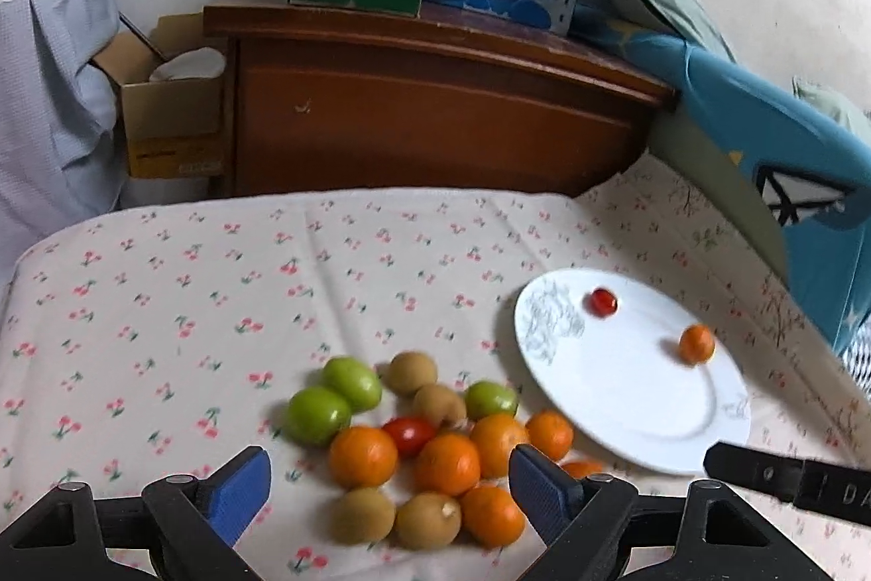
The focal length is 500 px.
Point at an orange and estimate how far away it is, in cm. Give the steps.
Pixel: (362, 458)
Opposite edges: (327, 460), (397, 453)
Apparent size = sqrt((397 - 327)**2 + (460 - 453)**2) = 70 px
Real size ~ 3.3 cm
Distance from the camera = focal length * real size / apparent size = 500 * 3.3 / 70 = 23.6 cm
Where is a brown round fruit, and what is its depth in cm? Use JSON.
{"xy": [428, 521], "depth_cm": 20.5}
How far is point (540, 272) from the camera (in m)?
0.41
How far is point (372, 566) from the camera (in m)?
0.21
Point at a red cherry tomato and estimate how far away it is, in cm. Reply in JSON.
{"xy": [409, 434], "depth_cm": 24.6}
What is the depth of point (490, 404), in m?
0.27
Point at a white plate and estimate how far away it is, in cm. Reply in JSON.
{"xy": [612, 375], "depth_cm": 32.5}
